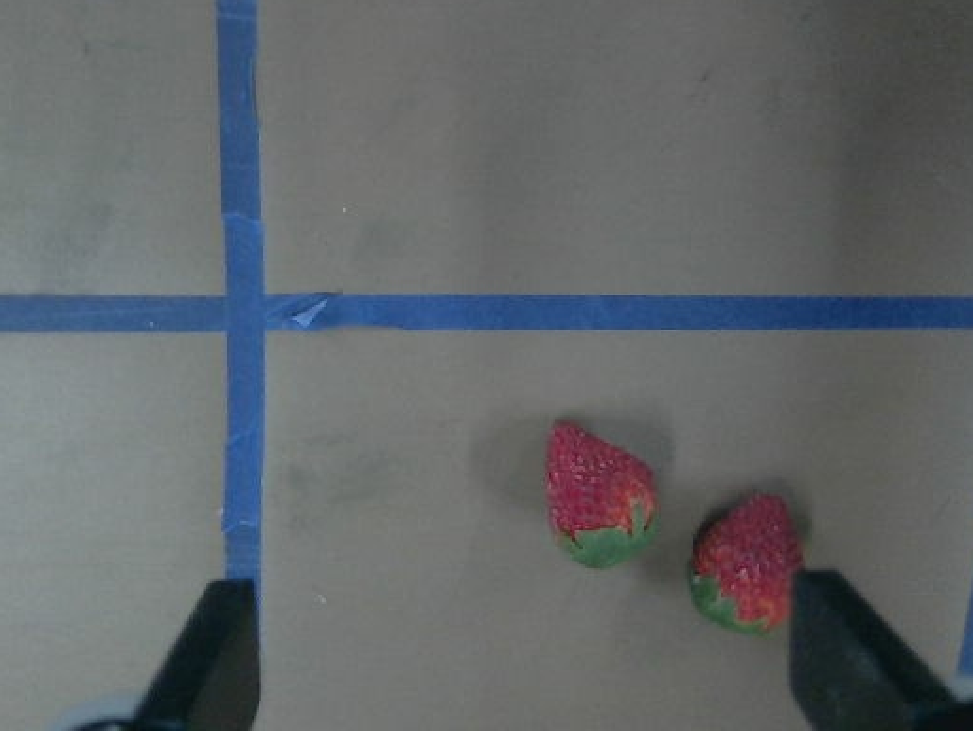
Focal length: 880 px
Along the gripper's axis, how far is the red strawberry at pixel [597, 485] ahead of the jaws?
0.069 m
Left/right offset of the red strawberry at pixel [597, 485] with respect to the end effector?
right: 0.025 m
